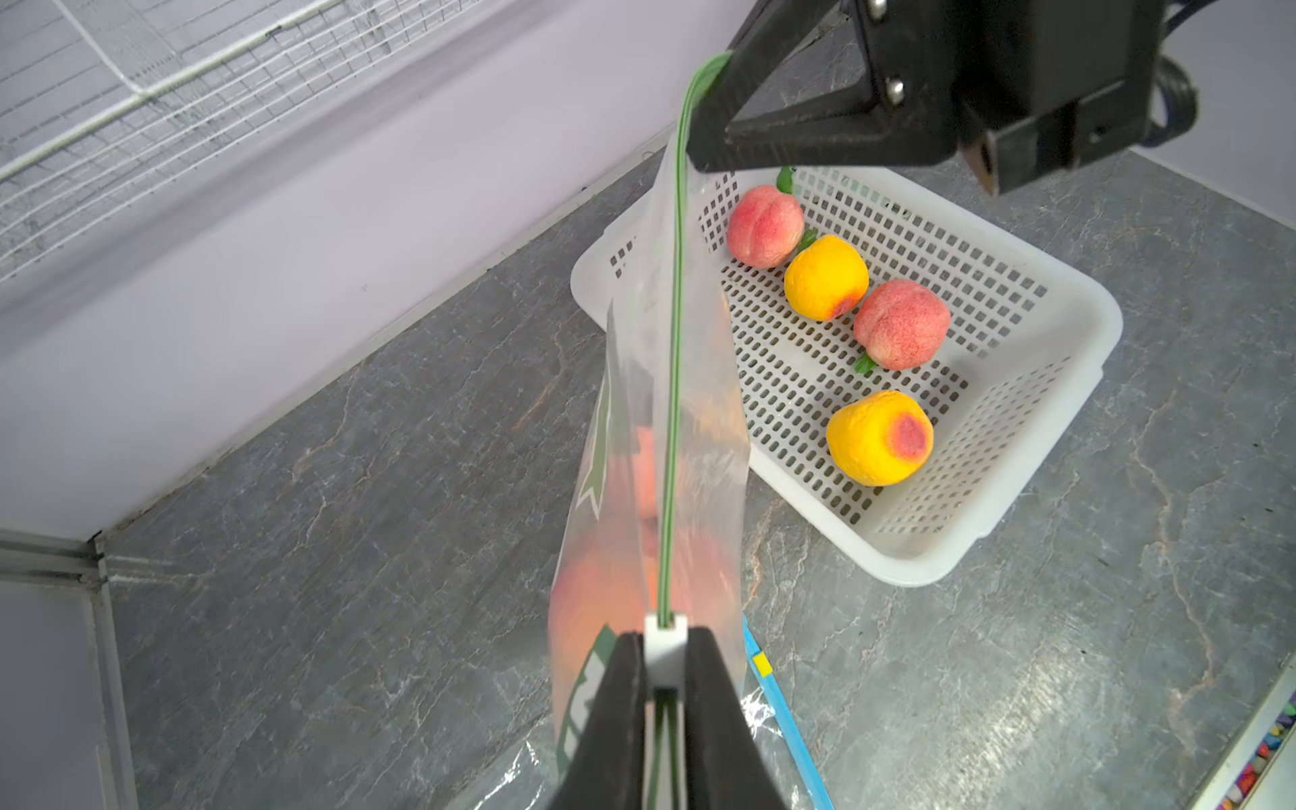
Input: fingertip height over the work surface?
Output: approximately 298 mm
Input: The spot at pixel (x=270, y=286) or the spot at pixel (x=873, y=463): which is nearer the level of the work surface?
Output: the spot at pixel (x=873, y=463)
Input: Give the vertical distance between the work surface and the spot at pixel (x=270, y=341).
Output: approximately 41 mm
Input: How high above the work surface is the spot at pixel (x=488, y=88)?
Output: approximately 137 mm
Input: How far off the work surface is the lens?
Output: approximately 405 mm
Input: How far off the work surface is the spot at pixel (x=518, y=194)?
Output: approximately 26 mm
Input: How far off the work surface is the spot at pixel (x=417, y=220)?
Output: approximately 64 mm
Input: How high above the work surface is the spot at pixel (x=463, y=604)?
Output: approximately 0 mm
